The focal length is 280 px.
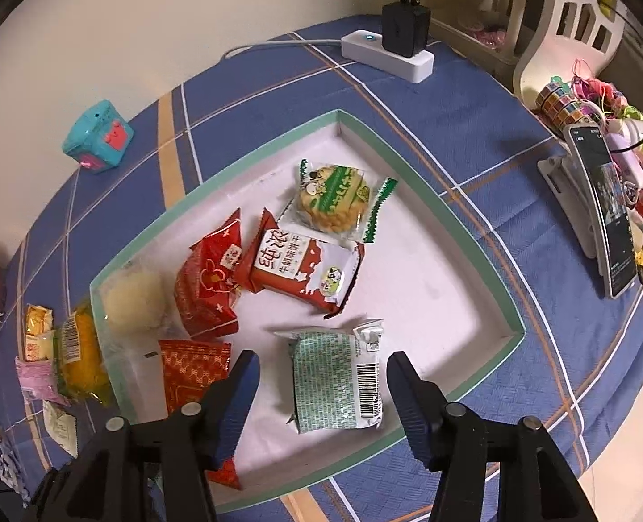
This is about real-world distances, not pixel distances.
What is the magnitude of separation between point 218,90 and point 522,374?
1.498ft

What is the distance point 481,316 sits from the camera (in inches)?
6.73

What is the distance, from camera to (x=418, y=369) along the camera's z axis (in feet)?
0.550

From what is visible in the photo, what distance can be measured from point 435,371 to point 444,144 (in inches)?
7.85

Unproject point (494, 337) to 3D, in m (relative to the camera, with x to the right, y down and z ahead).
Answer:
(0.125, 0.053, 0.164)

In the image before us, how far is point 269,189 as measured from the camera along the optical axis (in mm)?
230

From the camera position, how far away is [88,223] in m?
0.268

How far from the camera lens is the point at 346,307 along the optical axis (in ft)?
0.617

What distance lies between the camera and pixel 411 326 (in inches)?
7.00

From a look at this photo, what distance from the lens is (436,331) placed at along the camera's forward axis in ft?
0.570

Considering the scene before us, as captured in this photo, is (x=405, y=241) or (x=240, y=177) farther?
(x=240, y=177)

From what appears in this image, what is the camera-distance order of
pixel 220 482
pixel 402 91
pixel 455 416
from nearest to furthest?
pixel 455 416 < pixel 220 482 < pixel 402 91

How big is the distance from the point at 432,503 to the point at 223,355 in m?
0.191

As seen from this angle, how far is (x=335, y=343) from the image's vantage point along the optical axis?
15.4cm

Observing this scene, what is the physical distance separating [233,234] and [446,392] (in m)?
0.177

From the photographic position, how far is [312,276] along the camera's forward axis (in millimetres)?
171

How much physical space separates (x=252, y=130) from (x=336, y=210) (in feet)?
0.499

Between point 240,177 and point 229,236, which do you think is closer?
point 229,236

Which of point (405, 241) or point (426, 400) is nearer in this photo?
point (426, 400)

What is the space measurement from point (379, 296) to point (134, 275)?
191 millimetres

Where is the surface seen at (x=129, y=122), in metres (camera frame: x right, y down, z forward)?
(-0.320, -0.243, 0.336)

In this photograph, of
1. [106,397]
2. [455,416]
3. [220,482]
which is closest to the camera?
[455,416]

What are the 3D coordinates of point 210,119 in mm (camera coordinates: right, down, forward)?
(-131, -172, 280)
